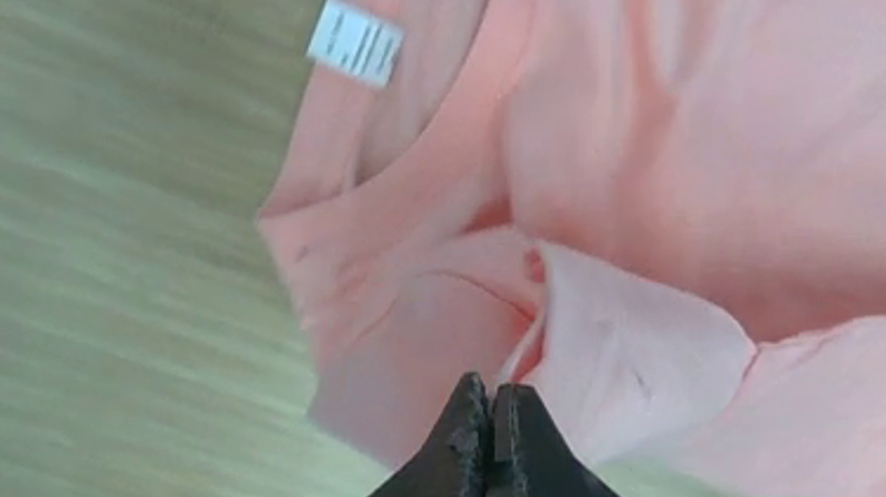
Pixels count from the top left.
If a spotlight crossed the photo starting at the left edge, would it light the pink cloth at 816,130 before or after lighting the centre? after
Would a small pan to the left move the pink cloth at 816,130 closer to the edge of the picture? yes
